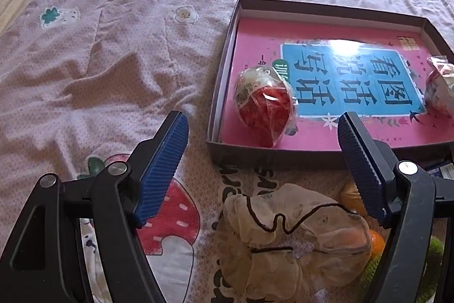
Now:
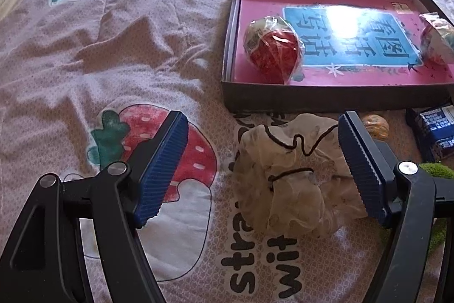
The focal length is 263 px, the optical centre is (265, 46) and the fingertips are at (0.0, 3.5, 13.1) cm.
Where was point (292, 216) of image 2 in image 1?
[270, 285]
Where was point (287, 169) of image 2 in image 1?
[267, 245]
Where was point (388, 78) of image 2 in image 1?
[387, 130]
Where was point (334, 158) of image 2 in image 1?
[317, 233]
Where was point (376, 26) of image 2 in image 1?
[379, 67]
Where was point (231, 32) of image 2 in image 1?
[222, 76]
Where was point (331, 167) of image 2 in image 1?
[313, 240]
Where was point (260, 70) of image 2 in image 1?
[248, 127]
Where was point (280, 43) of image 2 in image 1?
[270, 102]
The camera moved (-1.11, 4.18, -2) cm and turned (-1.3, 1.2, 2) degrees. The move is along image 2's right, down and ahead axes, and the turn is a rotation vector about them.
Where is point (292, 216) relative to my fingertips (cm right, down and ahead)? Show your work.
Same point in image 1: (270, 285)
Lens distortion: too large to triangulate
Depth by eye: about 13.0 cm
Right of the camera: about 1.6 cm
Down from the camera: about 9.9 cm
From the fingertips = (right, down, depth) - fingertips = (1.6, 9.9, 13.0) - (0.0, 3.5, 13.1) = (1.6, 6.4, -0.1) cm
Would closing now pinch that exact spot? no
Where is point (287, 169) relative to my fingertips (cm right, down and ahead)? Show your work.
Same point in image 1: (267, 245)
Lens distortion: too large to triangulate
Depth by eye: about 14.7 cm
Right of the camera: about 1.3 cm
Down from the camera: about 7.4 cm
From the fingertips = (right, down, depth) - fingertips = (1.3, 7.4, 14.7) - (0.0, 3.5, 13.1) = (1.3, 3.9, 1.6) cm
Would closing now pinch that exact spot? no
